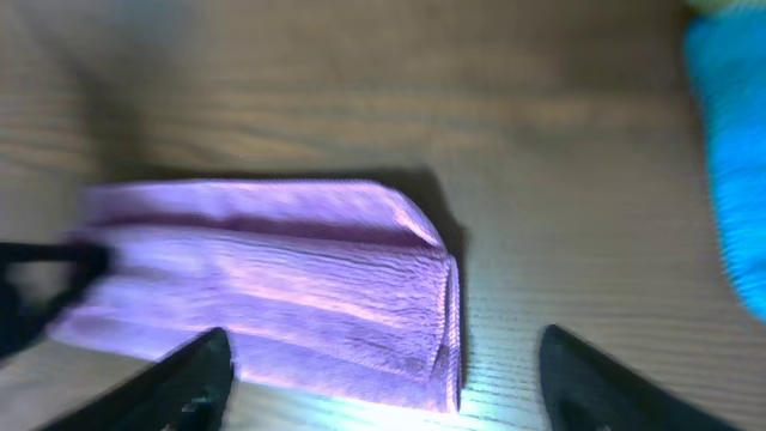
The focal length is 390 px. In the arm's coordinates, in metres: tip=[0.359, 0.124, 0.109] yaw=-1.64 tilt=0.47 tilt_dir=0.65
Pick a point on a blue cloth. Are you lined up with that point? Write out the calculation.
Blue cloth: at (727, 36)
Going straight down, the gripper lands at: (452, 262)
Offset right in the image ~ 0.112 m
Offset up in the image ~ 0.105 m
Image right, in the arm's axes = (cos(yaw), sin(yaw)) = (cos(-1.64), sin(-1.64)) = (-0.069, -0.998)
Image up, in the arm's axes = (-sin(yaw), cos(yaw)) = (0.998, -0.069)
Move = offset right * image right + offset up * image up = 0.112 * (-0.069, -0.998) + 0.105 * (0.998, -0.069) = (0.097, -0.119) m
Target = tip + move = (0.359, 0.124) + (0.097, -0.119) = (0.456, 0.005) m
Distance to move = sqrt(0.097**2 + (-0.119)**2) = 0.154 m
Lined up (within 0.02 m)? 0.154 >= 0.02, so no
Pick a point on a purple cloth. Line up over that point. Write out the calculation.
Purple cloth: at (306, 263)
Going straight down, the gripper lands at: (452, 262)
Offset right in the image ~ -0.086 m
Offset up in the image ~ -0.006 m
Image right, in the arm's axes = (cos(yaw), sin(yaw)) = (cos(-1.64), sin(-1.64)) = (-0.069, -0.998)
Image up, in the arm's axes = (-sin(yaw), cos(yaw)) = (0.998, -0.069)
Move = offset right * image right + offset up * image up = -0.086 * (-0.069, -0.998) + (-0.006) * (0.998, -0.069) = (0.000, 0.086) m
Target = tip + move = (0.359, 0.124) + (0.000, 0.086) = (0.359, 0.210) m
Distance to move = sqrt(0.000**2 + 0.086**2) = 0.086 m
Lined up before the move (within 0.02 m)? 0.086 >= 0.02, so no
